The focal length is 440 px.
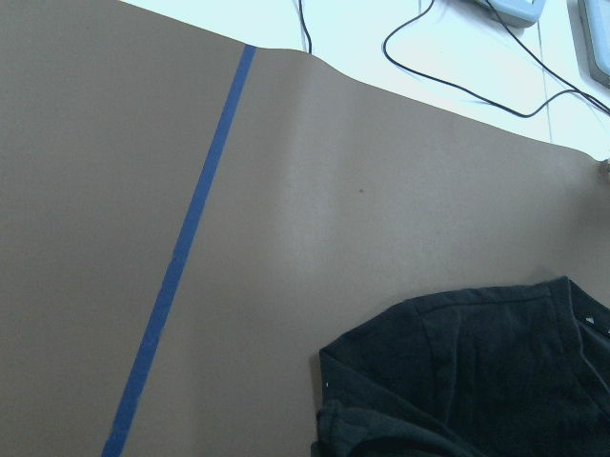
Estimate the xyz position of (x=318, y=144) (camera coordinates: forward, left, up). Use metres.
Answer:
(0.370, -0.011, 0.073)

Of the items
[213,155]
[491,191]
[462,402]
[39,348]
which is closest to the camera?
[39,348]

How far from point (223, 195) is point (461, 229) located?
197 mm

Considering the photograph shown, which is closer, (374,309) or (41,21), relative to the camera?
(374,309)

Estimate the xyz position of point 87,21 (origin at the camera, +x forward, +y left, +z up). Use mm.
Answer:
(365, 180, 174)

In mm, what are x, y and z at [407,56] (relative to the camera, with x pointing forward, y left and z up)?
(604, -139, 238)

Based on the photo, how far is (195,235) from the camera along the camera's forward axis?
0.310 m

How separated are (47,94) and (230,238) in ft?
0.575

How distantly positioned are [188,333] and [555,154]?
0.382 m

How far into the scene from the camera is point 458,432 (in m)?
0.291

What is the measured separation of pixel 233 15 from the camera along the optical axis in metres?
0.556

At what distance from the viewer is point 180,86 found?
36.1cm

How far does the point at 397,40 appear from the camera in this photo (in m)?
0.612

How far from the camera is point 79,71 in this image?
34.3cm

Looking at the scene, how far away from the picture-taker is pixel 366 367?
295 mm

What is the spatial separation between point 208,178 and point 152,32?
0.148 metres

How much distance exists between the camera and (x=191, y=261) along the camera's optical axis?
0.302 m

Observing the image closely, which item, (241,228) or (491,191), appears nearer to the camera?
(241,228)

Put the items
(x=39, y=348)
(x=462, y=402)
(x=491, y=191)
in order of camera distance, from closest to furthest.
(x=39, y=348)
(x=462, y=402)
(x=491, y=191)

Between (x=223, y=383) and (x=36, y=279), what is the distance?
0.433ft

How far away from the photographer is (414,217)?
0.363 meters

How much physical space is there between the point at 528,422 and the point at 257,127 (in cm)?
29.8

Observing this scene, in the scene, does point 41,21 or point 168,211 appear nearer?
point 168,211
